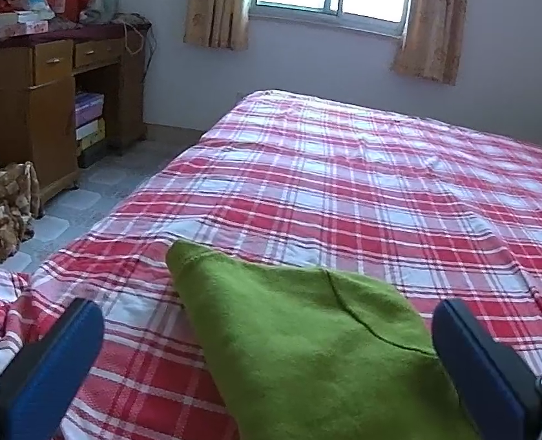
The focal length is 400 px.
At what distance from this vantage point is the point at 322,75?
7.328ft

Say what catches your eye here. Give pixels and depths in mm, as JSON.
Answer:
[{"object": "small green garment", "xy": [320, 386], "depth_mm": 276}, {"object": "wooden desk", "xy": [49, 84], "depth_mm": 1403}, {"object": "red plaid bedspread", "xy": [404, 199], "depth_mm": 737}]

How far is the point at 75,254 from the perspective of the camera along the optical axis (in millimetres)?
459

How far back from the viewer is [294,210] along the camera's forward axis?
0.625 meters

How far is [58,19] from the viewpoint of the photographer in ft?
5.019

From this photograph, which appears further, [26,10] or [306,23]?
[306,23]

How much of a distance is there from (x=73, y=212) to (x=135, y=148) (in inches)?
32.26

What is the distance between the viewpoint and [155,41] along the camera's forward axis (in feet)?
7.357

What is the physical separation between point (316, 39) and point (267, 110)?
1.192 meters

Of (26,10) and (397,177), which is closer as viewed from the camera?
(397,177)

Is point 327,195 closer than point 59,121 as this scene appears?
Yes

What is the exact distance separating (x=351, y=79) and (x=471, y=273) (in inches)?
75.64

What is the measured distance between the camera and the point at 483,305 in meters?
0.464

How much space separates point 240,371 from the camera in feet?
0.901

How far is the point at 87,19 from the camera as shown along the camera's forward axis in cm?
184.9

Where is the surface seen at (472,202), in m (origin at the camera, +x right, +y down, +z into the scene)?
(0.431, -0.031, 0.767)

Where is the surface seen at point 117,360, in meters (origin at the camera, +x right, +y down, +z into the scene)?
(-0.137, 0.129, 0.322)

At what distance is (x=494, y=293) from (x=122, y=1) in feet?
8.441
